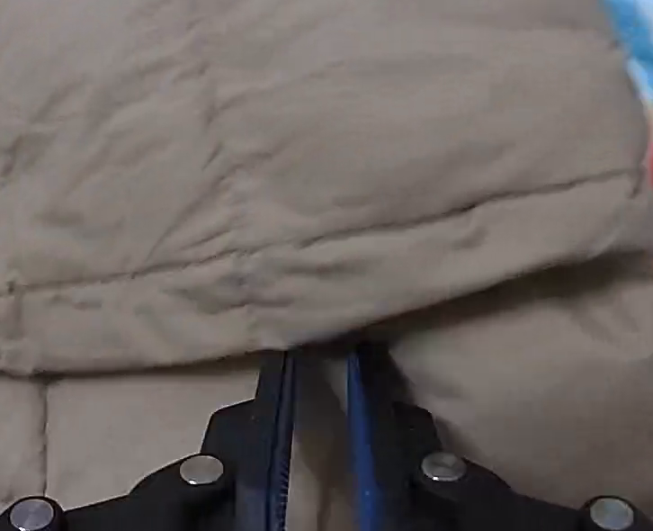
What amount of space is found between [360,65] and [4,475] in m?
0.178

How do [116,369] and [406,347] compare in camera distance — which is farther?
[116,369]

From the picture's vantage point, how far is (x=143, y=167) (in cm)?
13.5

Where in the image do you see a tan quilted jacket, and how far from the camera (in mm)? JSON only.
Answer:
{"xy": [260, 77], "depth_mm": 124}

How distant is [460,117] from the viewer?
4.16 inches

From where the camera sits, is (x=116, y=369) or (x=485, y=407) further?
(x=116, y=369)

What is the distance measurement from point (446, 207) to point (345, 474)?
0.066 meters

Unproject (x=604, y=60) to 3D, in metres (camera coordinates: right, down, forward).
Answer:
(0.060, -0.043, 0.102)

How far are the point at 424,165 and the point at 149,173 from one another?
6.9 cm

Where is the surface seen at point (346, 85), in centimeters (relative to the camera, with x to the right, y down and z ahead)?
(0.4, -3.8, 11.5)

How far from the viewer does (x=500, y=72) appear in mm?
105

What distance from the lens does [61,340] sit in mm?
150

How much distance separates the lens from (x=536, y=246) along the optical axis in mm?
102

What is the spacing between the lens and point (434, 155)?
0.351 ft

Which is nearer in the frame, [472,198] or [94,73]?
[472,198]

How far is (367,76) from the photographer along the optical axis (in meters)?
0.113

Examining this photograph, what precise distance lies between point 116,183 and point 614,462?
5.46 inches

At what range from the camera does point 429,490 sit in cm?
7.6
